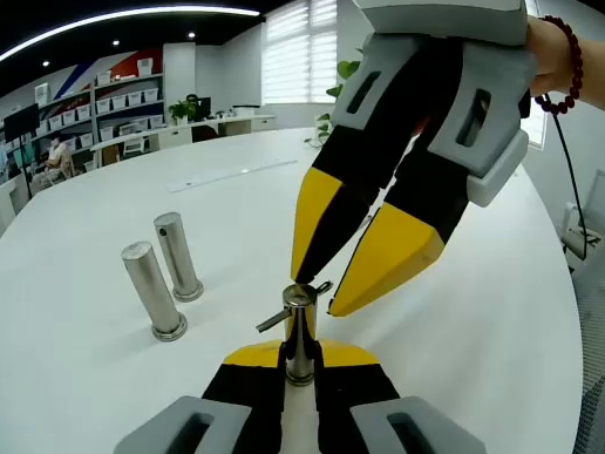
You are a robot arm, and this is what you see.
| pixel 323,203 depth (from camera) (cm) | 9.5 |
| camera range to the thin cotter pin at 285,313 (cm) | 9.4 |
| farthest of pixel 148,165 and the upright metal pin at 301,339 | pixel 148,165 |
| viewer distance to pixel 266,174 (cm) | 46.6 |
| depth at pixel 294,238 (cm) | 10.3 |
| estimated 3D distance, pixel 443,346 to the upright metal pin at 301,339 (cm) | 10.2 |
